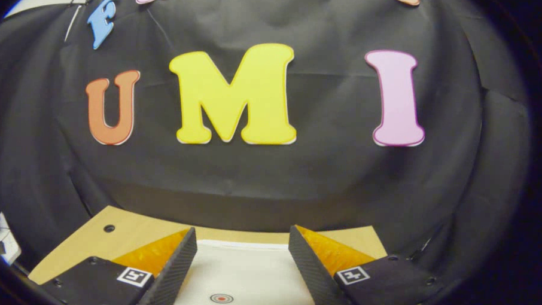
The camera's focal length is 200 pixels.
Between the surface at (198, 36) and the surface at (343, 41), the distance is 15.9 inches.
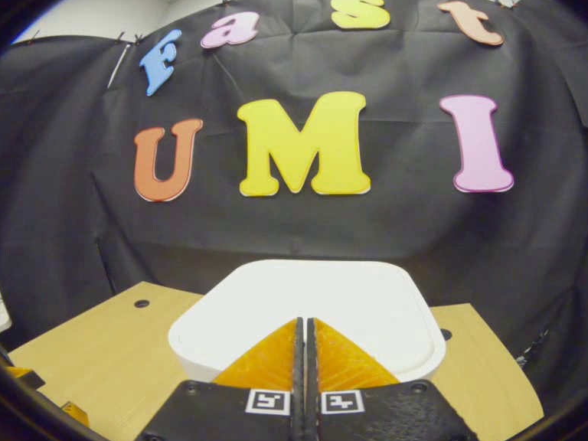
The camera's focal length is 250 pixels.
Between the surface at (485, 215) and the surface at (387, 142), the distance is 13.0 inches.
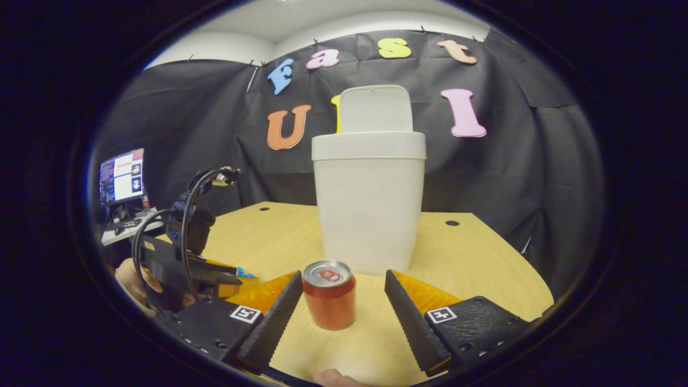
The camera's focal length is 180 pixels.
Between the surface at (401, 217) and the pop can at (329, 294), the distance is 6.8 inches.
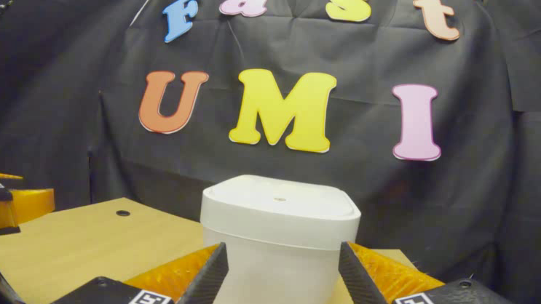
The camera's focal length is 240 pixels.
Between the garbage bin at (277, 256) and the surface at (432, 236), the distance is 27.7 inches.
